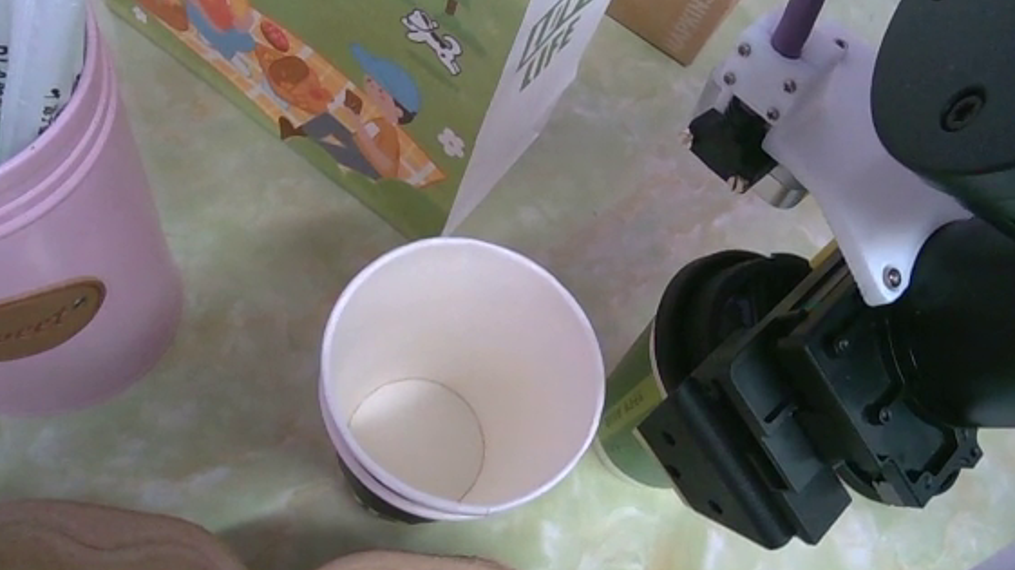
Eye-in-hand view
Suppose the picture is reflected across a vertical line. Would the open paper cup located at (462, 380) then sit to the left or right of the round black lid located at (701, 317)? right
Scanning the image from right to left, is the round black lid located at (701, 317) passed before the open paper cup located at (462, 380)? yes
